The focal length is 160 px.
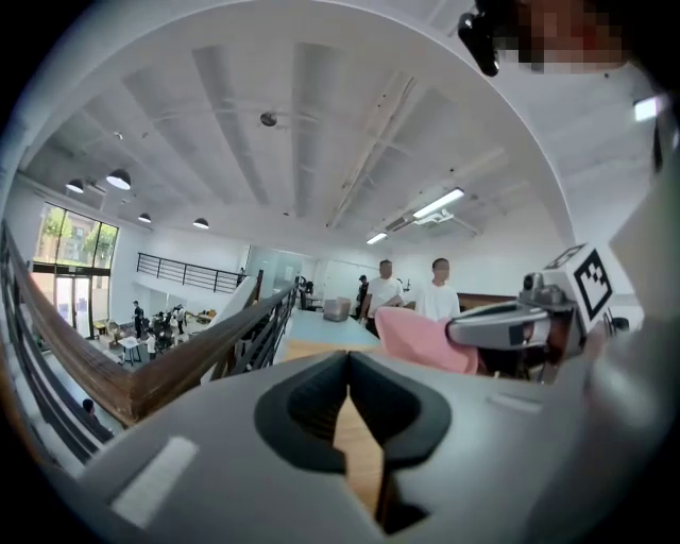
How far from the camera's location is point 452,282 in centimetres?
381.2

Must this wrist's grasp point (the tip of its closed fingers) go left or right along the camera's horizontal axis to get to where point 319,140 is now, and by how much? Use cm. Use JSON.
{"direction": "left", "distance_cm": 47.8}

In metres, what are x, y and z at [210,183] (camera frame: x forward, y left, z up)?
(3.828, 4.217, 2.796)

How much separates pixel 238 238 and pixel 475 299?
762.5cm

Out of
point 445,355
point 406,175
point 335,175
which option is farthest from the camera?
point 335,175

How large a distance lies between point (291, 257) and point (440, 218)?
18.665 feet

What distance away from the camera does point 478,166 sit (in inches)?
70.59

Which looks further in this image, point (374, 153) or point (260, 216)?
point (260, 216)

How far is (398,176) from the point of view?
2982 millimetres

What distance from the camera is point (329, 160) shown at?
9.967 ft

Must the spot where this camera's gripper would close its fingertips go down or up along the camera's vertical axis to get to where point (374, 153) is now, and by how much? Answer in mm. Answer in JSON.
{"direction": "up", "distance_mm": 2039}

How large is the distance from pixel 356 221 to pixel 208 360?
578.2cm

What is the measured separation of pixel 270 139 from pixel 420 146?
2.831 meters

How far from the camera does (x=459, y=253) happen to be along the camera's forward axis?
3.686m

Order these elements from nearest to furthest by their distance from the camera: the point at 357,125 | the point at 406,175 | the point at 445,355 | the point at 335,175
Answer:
the point at 445,355, the point at 357,125, the point at 406,175, the point at 335,175

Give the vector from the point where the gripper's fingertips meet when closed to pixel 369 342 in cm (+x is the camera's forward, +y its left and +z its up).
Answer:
(124.1, -21.4, -58.2)

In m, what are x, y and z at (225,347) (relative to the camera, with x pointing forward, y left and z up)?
(0.373, 0.339, -0.220)

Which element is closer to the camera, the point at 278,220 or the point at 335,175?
the point at 335,175

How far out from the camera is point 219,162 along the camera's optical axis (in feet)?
10.005

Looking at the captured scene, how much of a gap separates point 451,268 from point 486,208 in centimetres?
178.0

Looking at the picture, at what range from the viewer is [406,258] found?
590.2 cm

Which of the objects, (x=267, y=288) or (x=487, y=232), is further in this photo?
(x=267, y=288)

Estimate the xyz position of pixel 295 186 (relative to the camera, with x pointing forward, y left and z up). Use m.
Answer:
(3.975, 1.316, 2.318)

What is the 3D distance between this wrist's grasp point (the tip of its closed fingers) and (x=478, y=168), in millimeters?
3177

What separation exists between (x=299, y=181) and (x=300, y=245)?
2.649 m

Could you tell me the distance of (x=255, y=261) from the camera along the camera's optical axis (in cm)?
632.0

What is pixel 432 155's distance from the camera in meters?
2.181
